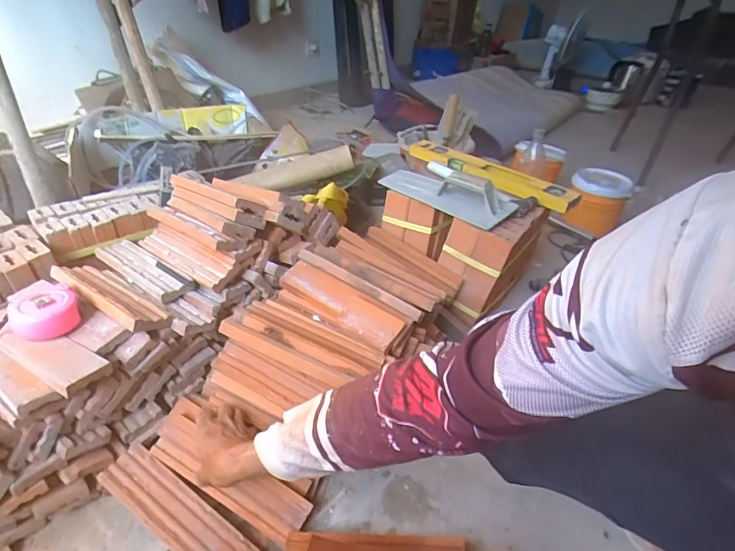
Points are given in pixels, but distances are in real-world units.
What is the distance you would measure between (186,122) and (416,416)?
131.3 cm

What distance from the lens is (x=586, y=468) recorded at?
1.562 ft

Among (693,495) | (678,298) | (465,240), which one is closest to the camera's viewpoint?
(678,298)

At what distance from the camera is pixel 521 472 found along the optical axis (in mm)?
490

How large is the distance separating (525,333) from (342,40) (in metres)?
2.061

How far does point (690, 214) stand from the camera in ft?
0.785

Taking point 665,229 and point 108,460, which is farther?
point 108,460

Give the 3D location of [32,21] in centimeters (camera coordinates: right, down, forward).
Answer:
(-111.1, -84.0, 132.6)

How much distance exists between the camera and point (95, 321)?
588mm

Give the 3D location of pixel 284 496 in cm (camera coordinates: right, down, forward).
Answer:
(-11.7, 30.5, 58.4)

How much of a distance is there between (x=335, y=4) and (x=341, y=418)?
203.4cm

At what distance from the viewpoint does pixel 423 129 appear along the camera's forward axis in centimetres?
149.6

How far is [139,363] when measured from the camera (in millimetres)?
579

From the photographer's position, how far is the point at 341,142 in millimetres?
1528

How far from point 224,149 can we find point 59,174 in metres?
0.466

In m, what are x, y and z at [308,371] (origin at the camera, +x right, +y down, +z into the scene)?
(-0.088, 0.141, 0.620)

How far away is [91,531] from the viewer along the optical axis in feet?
1.816

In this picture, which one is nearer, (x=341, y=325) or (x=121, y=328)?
(x=121, y=328)

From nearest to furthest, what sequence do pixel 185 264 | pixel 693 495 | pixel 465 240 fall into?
pixel 693 495
pixel 185 264
pixel 465 240

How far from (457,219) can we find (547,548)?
55.1 centimetres

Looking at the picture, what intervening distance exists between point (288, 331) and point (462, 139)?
3.599 ft

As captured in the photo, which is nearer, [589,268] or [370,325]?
[589,268]

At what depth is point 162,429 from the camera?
0.619 meters
